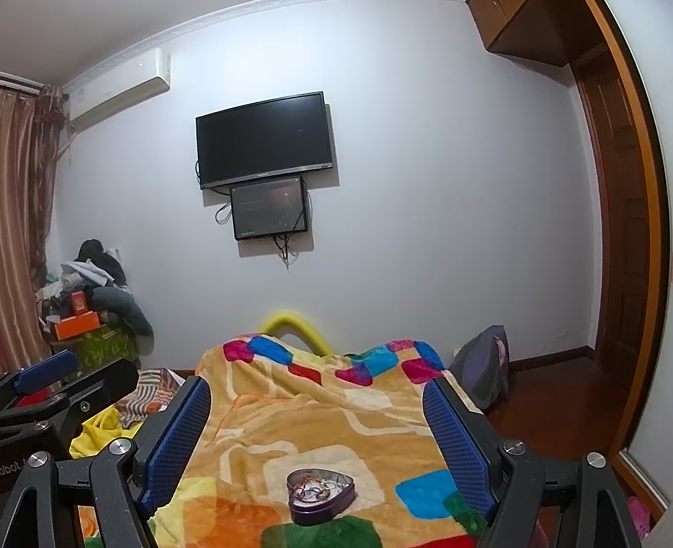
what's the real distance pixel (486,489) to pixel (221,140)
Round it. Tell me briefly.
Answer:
The actual distance between pixel (486,489) and pixel (221,140) is close to 1.8 metres.
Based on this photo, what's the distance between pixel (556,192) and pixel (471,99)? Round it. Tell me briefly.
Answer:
The distance of pixel (556,192) from pixel (471,99) is about 0.8 metres.
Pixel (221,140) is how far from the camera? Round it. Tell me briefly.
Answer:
The camera sees pixel (221,140) at a depth of 1.5 metres.
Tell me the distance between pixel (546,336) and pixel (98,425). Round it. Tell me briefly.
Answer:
The Euclidean distance from pixel (546,336) to pixel (98,425) measures 2.3 metres.
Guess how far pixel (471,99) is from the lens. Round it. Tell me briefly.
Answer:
Pixel (471,99) sits 1.5 metres from the camera.
